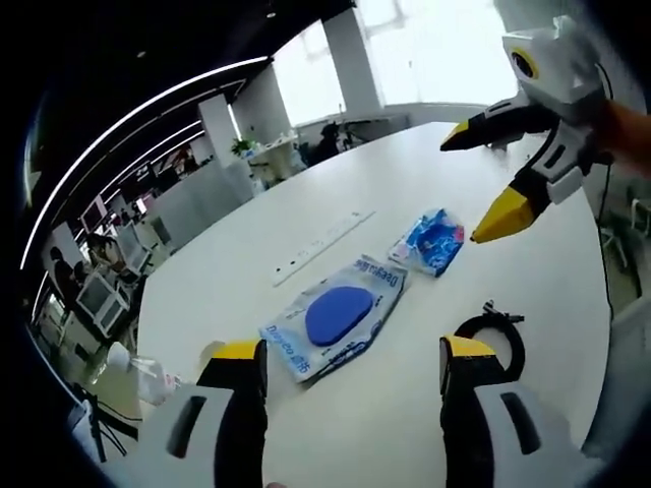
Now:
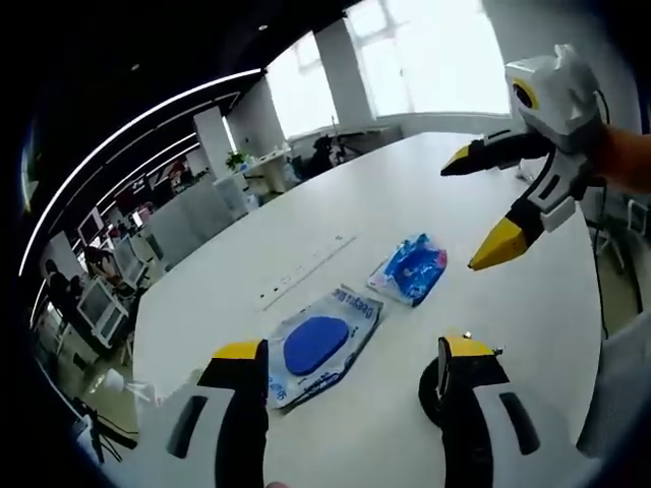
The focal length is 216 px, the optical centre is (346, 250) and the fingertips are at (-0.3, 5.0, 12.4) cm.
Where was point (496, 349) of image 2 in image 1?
[517, 316]
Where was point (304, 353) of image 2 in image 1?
[327, 323]
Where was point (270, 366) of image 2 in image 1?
[281, 349]
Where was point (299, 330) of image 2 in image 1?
[321, 301]
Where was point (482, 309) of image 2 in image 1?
[500, 281]
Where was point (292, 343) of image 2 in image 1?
[314, 313]
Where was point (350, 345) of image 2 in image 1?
[375, 313]
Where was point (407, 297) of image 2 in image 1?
[430, 267]
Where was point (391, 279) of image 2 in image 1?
[414, 248]
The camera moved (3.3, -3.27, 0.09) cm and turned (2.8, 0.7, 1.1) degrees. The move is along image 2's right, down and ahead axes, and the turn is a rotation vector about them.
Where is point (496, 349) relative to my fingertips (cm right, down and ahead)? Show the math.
Same point in image 1: (517, 316)
Lens distortion: too large to triangulate
Depth by eye ≈ 19.9 cm
Right of the camera ≈ 18.7 cm
Down from the camera ≈ 12.2 cm
From the fingertips = (right, down, depth) - fingertips = (18.7, 12.2, 19.9) - (-0.3, 5.0, 12.4) = (19.0, 7.2, 7.5) cm
If I closed now, would that point be between the fingertips? no
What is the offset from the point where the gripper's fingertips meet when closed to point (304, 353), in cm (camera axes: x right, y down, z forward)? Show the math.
Same point in image 1: (327, 323)
Lens distortion: too large to triangulate
Depth by eye ≈ 28.2 cm
Right of the camera ≈ -6.0 cm
Down from the camera ≈ 14.7 cm
From the fingertips = (right, down, depth) - fingertips = (-6.0, 14.7, 28.2) - (-0.3, 5.0, 12.4) = (-5.7, 9.7, 15.8) cm
If I closed now, would that point be between the fingertips? no
